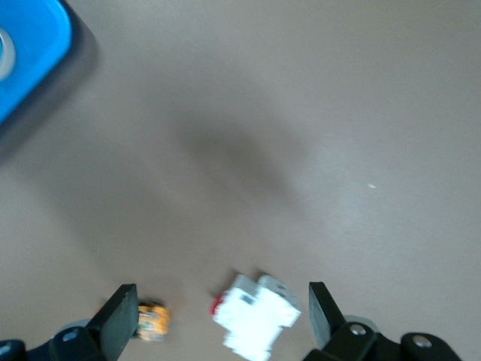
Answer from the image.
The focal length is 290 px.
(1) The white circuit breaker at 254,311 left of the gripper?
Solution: no
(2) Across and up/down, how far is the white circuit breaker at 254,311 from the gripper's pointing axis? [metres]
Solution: right 0.024 m; down 0.086 m
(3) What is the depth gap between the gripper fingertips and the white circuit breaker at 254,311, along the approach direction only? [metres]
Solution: 0.119 m
